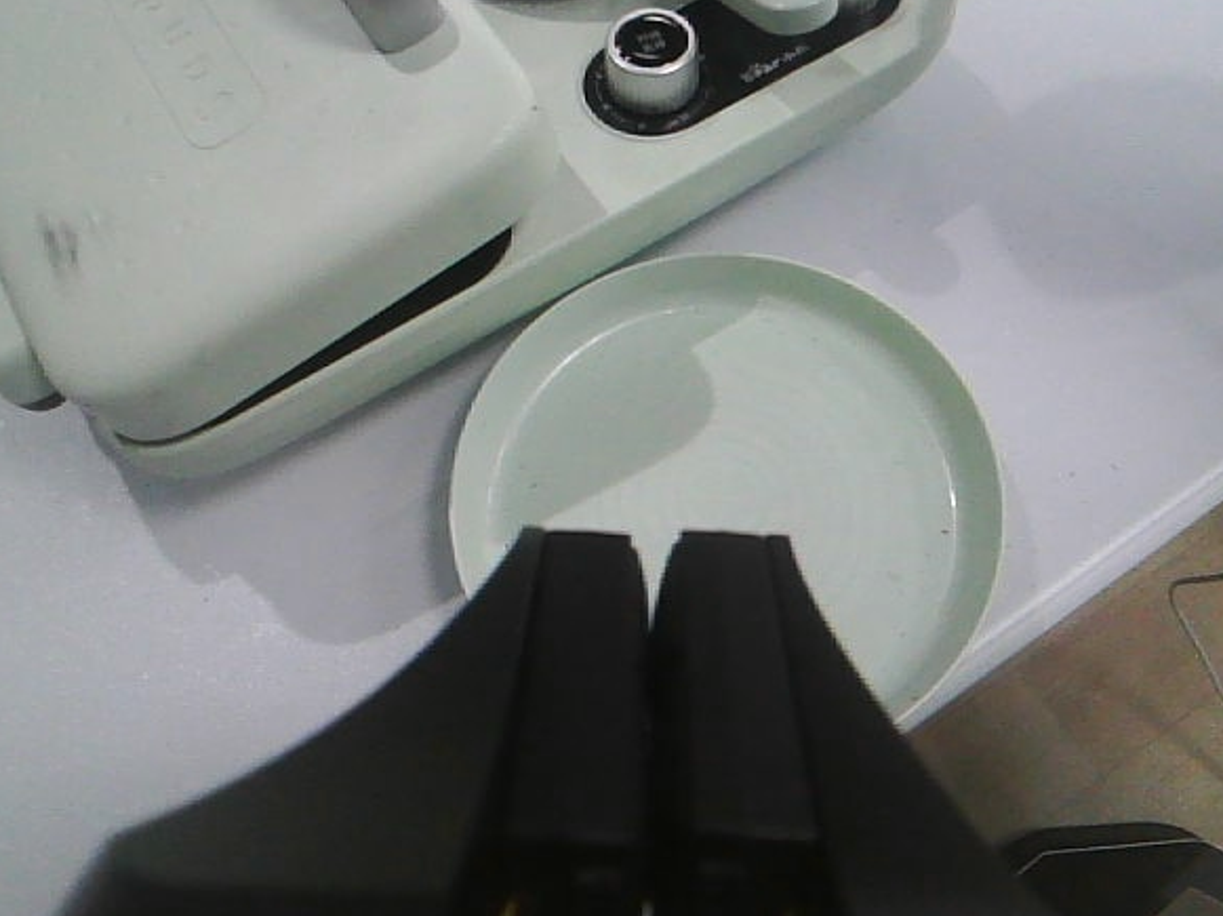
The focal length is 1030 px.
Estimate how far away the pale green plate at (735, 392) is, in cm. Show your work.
True span ≈ 18.1 cm
Edges: (485, 383), (1000, 535)
Span in the image = √((1000 - 485)² + (535 - 383)²) = 537 px
Depth = focal length × true span / span in the image = 1030 × 18.1 / 537 = 34.7 cm
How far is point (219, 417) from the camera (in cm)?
31.7
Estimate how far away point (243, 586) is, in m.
0.355
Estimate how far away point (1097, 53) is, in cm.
45.9
